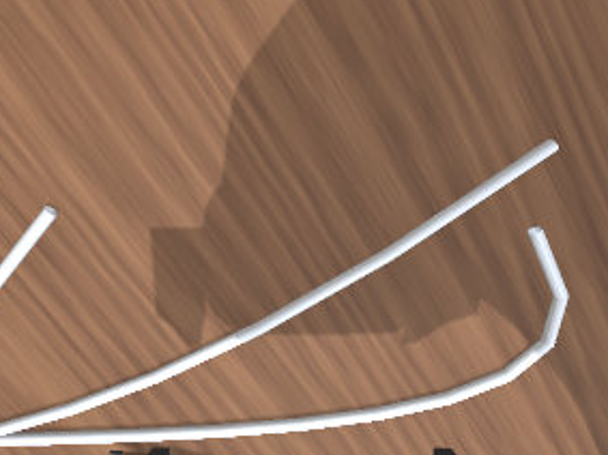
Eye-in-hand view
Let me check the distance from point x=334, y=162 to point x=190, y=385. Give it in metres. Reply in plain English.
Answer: They're about 0.115 m apart.
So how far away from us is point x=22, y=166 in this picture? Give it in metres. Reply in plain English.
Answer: Maybe 0.148 m.
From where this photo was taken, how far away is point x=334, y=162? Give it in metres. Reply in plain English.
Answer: I'd estimate 0.159 m.
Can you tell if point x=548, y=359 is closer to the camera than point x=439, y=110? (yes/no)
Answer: No
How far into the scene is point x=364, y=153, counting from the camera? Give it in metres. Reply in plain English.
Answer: About 0.160 m.
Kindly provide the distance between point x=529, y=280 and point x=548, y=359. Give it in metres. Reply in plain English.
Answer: ~0.041 m
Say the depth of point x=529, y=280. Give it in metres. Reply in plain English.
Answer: Depth: 0.180 m.
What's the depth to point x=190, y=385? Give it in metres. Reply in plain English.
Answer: I'd estimate 0.177 m.
